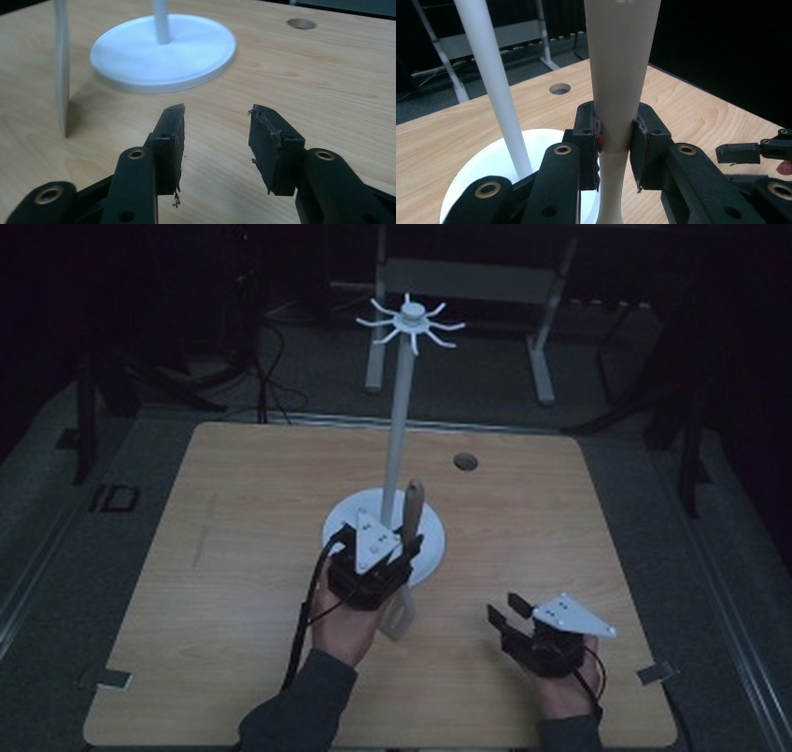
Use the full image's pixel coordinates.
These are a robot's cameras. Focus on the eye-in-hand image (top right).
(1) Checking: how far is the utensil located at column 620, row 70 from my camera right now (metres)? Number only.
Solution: 0.069
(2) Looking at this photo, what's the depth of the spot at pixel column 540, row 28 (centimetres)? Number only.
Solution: 159.4
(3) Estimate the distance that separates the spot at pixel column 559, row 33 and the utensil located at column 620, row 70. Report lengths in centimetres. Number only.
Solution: 240.0
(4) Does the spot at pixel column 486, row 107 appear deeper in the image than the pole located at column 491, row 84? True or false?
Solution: true
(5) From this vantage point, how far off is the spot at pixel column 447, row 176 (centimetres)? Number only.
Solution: 29.7
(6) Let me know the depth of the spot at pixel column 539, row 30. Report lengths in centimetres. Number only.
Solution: 161.7
